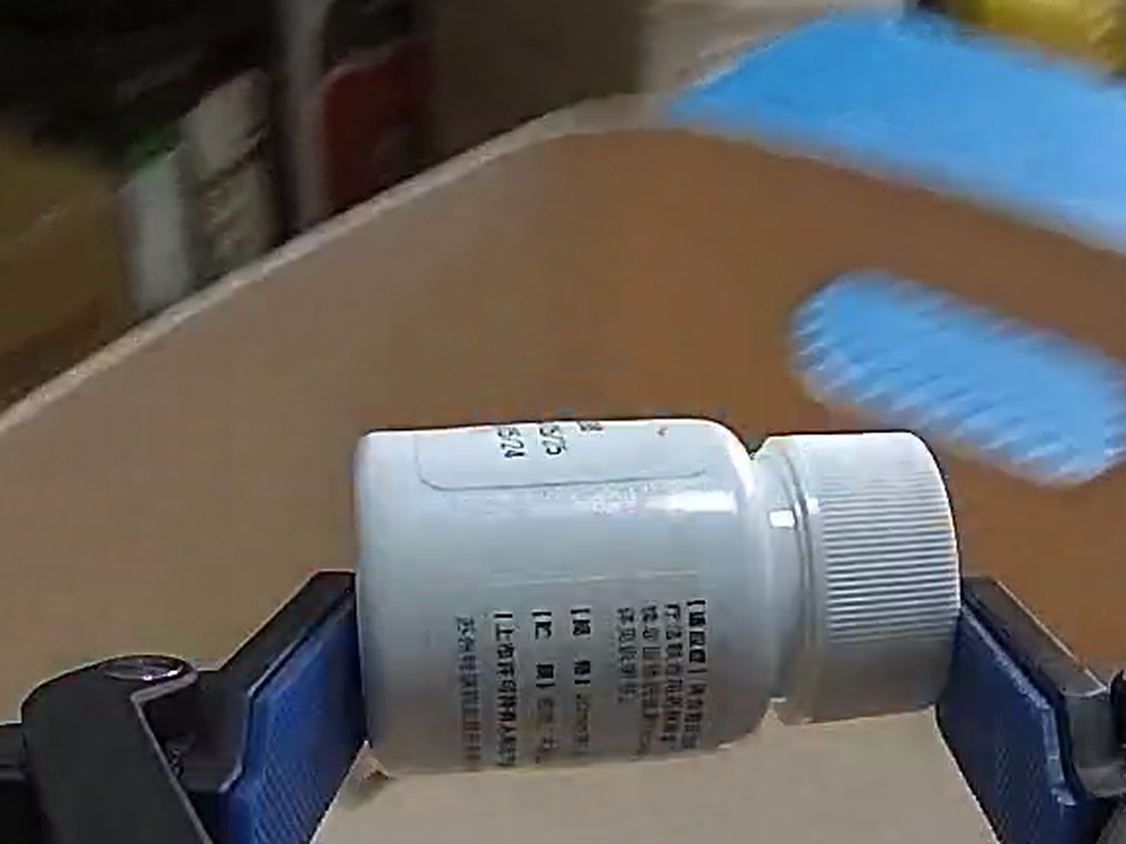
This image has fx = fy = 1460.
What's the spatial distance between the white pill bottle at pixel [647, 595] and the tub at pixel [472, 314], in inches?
About 8.1 in.

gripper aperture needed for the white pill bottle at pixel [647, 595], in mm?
Something like 30 mm.

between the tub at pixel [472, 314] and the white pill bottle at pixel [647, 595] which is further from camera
The tub is the more distant one.

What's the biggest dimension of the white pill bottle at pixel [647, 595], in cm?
Maybe 5.1 cm.

